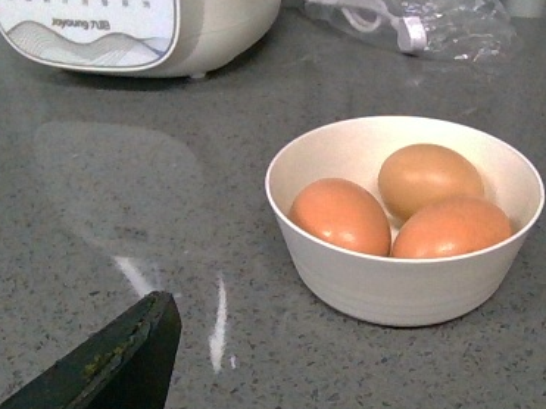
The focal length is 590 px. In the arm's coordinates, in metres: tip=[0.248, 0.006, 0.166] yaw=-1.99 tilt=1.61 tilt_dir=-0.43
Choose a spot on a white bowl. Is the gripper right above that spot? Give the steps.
White bowl: pixel (402, 277)
Where the gripper would land: below the image
Gap right in the image ≈ 0.006 m
Gap up in the image ≈ 0.090 m
Image right, in the arm's axes = (cos(yaw), sin(yaw)) = (cos(-1.99), sin(-1.99)) = (-0.407, -0.913)
Image up, in the arm's axes = (-sin(yaw), cos(yaw)) = (0.913, -0.407)
Move = gap right × image right + gap up × image up = 0.006 × (-0.407, -0.913) + 0.090 × (0.913, -0.407) = (0.080, -0.042) m
Target = tip + move = (0.248, 0.006) + (0.080, -0.042) = (0.328, -0.036) m
Distance to move = √(0.080² + (-0.042)²) = 0.090 m
Lined up (within 0.02 m)? 0.090 ≥ 0.02, so no
